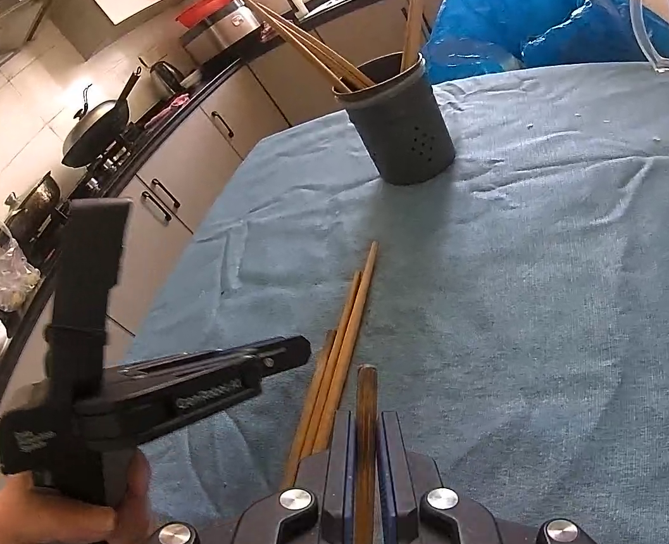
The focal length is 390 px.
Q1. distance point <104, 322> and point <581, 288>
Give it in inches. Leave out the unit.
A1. 9.6

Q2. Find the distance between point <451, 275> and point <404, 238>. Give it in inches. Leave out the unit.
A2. 2.3

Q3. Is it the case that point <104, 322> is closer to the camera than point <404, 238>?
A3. yep

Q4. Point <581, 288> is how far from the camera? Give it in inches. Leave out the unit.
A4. 7.7

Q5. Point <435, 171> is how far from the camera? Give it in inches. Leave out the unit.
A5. 12.8

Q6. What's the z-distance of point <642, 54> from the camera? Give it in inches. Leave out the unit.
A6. 14.1

